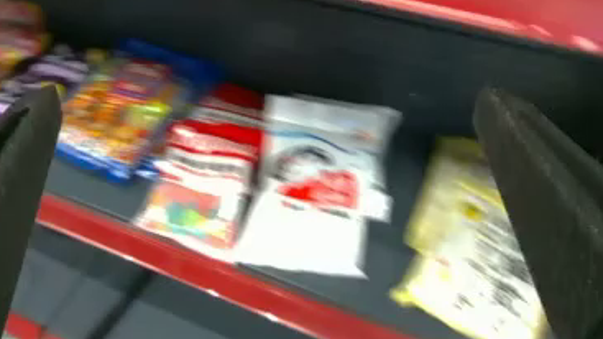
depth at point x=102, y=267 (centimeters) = 103
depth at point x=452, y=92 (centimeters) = 73
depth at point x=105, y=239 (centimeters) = 66
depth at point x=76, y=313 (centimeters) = 98
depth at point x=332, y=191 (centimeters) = 65
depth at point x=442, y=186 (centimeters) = 70
